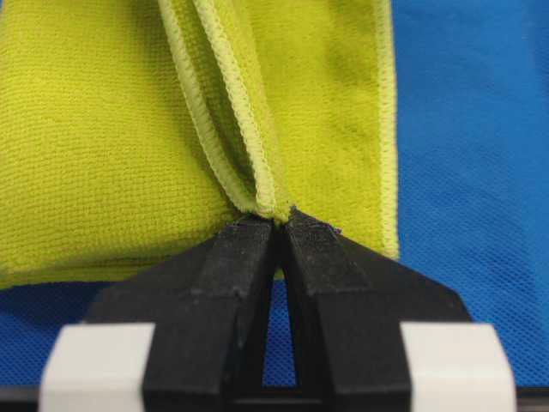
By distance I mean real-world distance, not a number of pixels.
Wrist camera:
As the crow flies, point <453, 30> to point <457, 267> is 9.0 cm.
Along the camera's viewing axis, point <273, 348> is 18.1 cm out.
Relative to the camera, point <434, 85> sits at a depth of 19.8 cm.
Weighing point <457, 267> against point <453, 30> for camera distance, the nearer is point <457, 267>.
